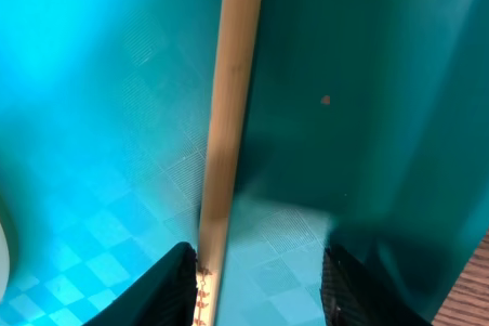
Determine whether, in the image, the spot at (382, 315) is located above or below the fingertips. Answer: below
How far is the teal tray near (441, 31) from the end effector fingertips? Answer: 7.1 centimetres
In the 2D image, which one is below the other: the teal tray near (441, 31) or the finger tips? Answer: the finger tips
